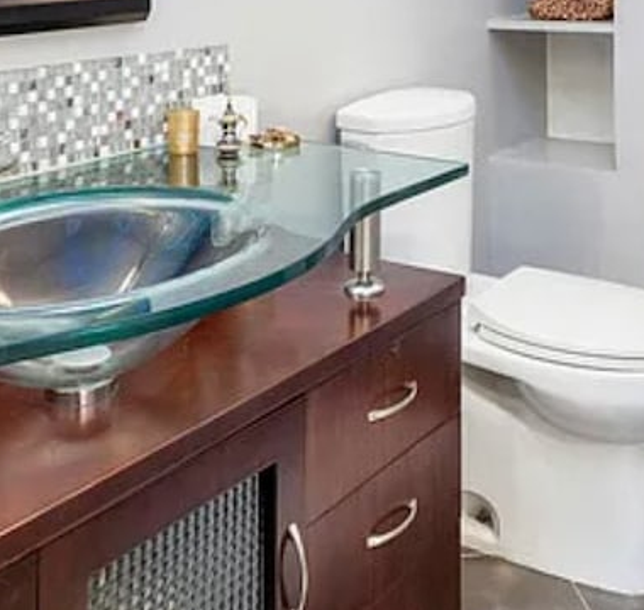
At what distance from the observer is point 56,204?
5.50 feet

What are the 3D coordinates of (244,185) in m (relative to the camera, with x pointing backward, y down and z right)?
(-1.82, -0.16, -0.11)

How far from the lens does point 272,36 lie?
7.70ft

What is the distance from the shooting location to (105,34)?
76.7 inches

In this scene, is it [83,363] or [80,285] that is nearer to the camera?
[83,363]

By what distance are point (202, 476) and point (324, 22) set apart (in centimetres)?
137

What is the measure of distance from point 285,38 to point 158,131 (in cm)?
44

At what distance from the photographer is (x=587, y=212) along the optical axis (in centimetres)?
317

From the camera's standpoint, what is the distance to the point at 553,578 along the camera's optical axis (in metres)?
2.47

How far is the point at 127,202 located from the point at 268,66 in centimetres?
72

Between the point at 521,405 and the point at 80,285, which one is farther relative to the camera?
the point at 521,405

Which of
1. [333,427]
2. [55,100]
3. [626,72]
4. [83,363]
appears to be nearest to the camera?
[83,363]

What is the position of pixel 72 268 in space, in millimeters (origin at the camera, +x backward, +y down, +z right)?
(-1616, -45, -308)

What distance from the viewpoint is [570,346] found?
7.42 ft

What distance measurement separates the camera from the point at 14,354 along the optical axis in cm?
109

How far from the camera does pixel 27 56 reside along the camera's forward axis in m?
1.82

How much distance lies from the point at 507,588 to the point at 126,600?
126 cm

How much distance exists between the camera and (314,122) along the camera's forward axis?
8.20 ft

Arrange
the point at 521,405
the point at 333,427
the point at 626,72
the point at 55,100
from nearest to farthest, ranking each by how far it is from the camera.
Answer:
1. the point at 333,427
2. the point at 55,100
3. the point at 521,405
4. the point at 626,72

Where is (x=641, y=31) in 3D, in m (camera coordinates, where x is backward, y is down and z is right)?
(-3.02, -0.62, 0.72)

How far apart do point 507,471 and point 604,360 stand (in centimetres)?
37

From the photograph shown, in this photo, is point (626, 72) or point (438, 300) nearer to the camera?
point (438, 300)

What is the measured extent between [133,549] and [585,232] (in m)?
2.12
